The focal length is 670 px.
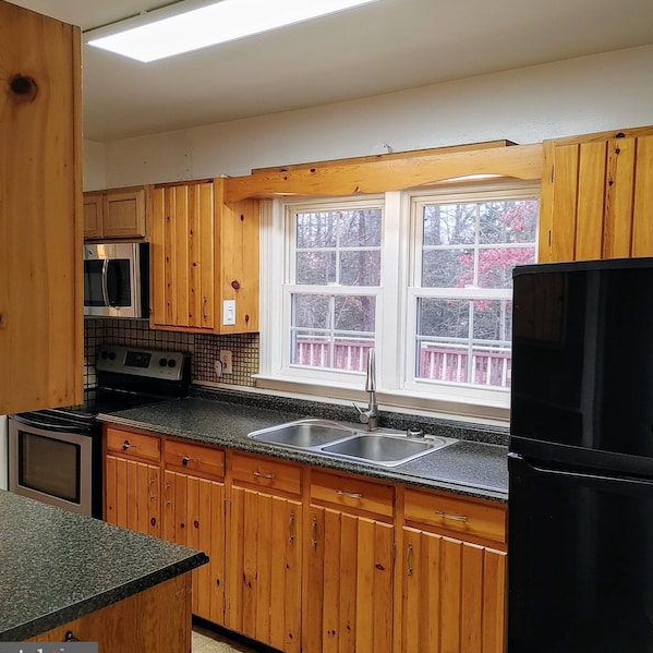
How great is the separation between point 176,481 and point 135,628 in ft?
5.21

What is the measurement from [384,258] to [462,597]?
155 centimetres

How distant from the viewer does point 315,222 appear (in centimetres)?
349

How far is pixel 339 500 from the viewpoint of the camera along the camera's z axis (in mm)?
2566

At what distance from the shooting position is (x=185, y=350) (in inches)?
156

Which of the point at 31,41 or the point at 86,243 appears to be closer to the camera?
the point at 31,41

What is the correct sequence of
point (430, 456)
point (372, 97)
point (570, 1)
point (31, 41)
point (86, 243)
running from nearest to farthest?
point (31, 41) < point (570, 1) < point (430, 456) < point (372, 97) < point (86, 243)

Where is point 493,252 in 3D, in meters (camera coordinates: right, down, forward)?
(0.73, -0.32, 2.94)

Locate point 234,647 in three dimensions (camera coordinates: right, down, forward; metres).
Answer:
(-0.40, 1.40, 2.93)

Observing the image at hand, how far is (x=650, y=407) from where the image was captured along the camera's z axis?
1.66m

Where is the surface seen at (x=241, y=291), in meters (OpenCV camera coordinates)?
(-0.44, -0.18, 3.51)

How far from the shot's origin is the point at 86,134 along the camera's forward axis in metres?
4.07

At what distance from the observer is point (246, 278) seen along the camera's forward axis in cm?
354

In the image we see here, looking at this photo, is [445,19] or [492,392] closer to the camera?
[445,19]

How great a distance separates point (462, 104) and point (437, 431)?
55.9 inches

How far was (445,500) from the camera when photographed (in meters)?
2.31

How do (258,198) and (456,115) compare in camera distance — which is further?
(258,198)

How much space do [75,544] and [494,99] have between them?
7.51ft

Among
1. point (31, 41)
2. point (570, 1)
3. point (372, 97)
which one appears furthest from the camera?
point (372, 97)

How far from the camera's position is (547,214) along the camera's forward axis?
2332mm

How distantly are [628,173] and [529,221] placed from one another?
2.23 ft

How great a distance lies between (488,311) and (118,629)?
2027mm

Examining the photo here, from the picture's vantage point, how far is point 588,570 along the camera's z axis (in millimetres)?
1810
